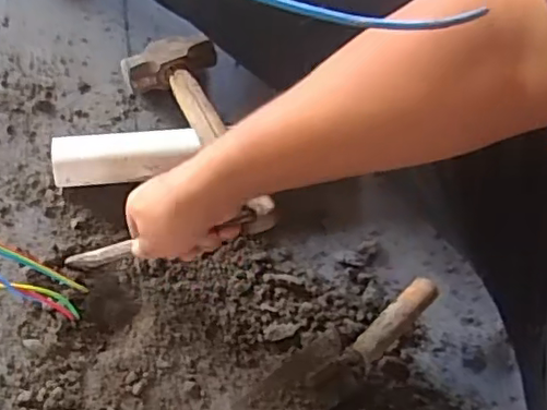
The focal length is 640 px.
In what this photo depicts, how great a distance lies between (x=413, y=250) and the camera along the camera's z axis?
2.301 ft

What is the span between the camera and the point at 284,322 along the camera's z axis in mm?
647

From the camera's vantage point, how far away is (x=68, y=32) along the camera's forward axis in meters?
0.712

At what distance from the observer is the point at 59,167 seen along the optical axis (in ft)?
2.021

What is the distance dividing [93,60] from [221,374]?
373 mm

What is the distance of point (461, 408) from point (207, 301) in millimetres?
266

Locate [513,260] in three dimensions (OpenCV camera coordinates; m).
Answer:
(0.183, 0.044, 0.538)

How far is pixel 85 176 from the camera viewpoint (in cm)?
62.7

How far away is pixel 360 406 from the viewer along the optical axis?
24.80 inches

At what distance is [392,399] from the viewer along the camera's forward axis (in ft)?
2.109

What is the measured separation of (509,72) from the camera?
356 mm

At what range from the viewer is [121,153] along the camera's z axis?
0.624 metres

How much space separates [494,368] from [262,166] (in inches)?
14.59

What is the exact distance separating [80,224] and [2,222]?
0.269ft

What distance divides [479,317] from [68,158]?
0.444 meters

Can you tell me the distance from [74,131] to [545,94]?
0.482 m

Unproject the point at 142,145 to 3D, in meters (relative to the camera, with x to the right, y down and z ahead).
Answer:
(-0.134, -0.060, 0.633)

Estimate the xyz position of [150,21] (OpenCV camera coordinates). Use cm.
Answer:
(-14.6, -21.4, 73.7)
